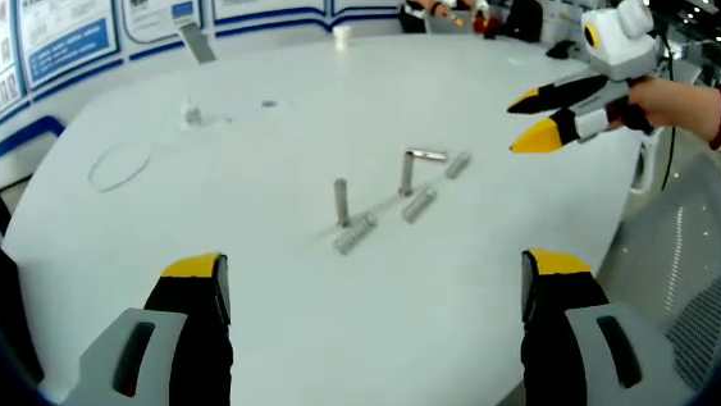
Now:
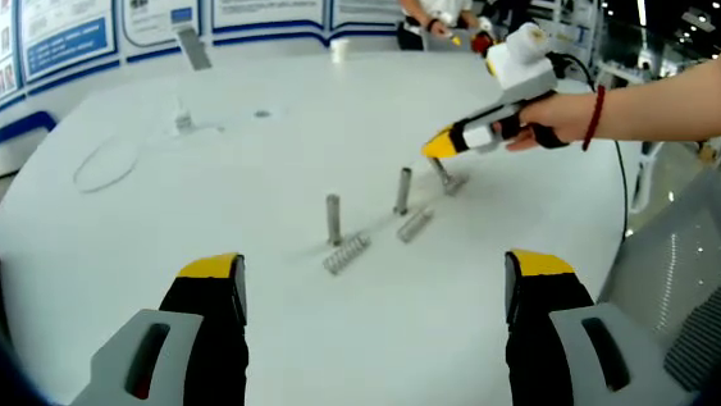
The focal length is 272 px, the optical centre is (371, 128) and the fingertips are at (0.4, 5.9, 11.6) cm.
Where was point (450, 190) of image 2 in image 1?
[452, 171]
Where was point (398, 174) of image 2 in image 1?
[402, 157]
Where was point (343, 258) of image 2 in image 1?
[352, 239]
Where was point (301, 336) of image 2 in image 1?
[311, 314]
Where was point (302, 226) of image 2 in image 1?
[312, 210]
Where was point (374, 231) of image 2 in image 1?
[381, 211]
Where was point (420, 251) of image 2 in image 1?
[425, 231]
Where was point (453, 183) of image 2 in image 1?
[456, 165]
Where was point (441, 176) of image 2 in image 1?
[443, 157]
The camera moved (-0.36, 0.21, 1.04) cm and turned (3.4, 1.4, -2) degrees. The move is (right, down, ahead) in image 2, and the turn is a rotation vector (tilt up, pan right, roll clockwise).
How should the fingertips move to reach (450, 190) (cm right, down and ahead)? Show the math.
In image 1: (452, 171)
Lens distortion: small
Corrected for the turn = (452, 171) rotated by (-3.4, -1.4, 2) degrees = (444, 190)
Shift in x = 444 − 450 = -6 px, too small to triangulate
Estimated depth ≈ 33.7 cm
Right of the camera ≈ 10.3 cm
Down from the camera ≈ 8.1 cm
Offset = (right, down, depth) − fingertips = (10.3, 8.1, 33.7) − (0.4, 5.9, 11.6) = (9.9, 2.2, 22.1) cm
Would closing now pinch that exact spot? no
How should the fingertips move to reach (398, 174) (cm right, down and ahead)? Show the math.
In image 1: (402, 157)
Lens distortion: small
Corrected for the turn = (402, 157) rotated by (-3.4, -1.4, 2) degrees = (394, 174)
Shift in x = 394 − 398 = -4 px, too small to triangulate
Estimated depth ≈ 37.3 cm
Right of the camera ≈ 3.9 cm
Down from the camera ≈ 6.5 cm
Offset = (right, down, depth) − fingertips = (3.9, 6.5, 37.3) − (0.4, 5.9, 11.6) = (3.5, 0.6, 25.7) cm
Would closing now pinch that exact spot? no
